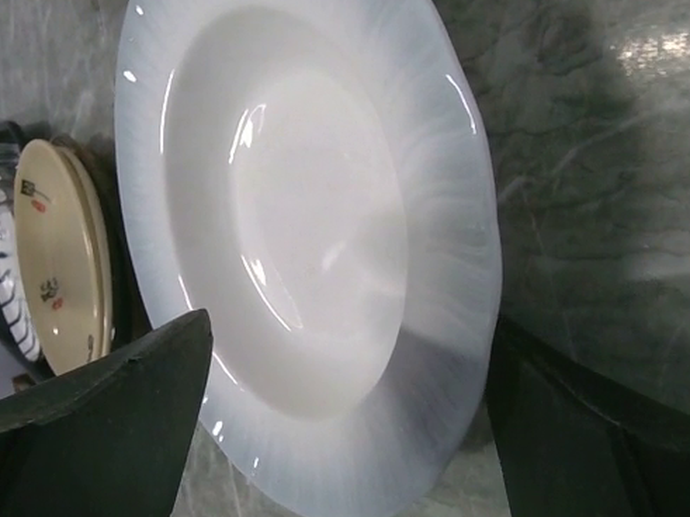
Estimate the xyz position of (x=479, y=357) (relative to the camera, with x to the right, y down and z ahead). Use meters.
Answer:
(0.026, 0.019, 0.106)

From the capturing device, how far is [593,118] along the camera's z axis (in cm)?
11.7

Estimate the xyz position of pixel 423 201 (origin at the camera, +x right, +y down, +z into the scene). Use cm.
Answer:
(1.6, -1.2, 11.2)

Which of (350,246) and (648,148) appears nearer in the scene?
(648,148)

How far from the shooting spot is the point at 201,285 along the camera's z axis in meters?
0.220

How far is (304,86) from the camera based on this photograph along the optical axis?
16.8 cm

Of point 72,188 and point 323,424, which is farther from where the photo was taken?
point 72,188

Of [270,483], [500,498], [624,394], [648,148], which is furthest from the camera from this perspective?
[270,483]

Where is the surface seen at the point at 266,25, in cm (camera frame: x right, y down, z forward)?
(-2.2, -6.5, 15.5)

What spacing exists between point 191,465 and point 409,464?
25.2 cm

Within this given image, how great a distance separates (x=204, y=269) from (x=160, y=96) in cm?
6.7

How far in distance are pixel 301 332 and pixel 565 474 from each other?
0.124m

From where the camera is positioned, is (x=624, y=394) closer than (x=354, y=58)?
Yes

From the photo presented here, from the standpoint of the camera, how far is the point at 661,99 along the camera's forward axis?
0.349 ft

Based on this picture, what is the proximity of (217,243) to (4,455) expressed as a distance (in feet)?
0.513

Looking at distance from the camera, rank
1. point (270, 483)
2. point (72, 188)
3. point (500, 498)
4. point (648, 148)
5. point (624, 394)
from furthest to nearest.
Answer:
point (72, 188) > point (270, 483) > point (500, 498) > point (648, 148) > point (624, 394)

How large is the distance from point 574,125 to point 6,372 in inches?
33.32

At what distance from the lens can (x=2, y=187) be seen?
17.09 inches

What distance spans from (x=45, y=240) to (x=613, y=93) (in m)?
0.375

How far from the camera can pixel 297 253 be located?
0.638 ft

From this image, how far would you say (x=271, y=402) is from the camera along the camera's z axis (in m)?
0.190

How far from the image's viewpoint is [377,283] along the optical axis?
0.541ft

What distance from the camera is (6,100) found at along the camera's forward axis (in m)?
0.496
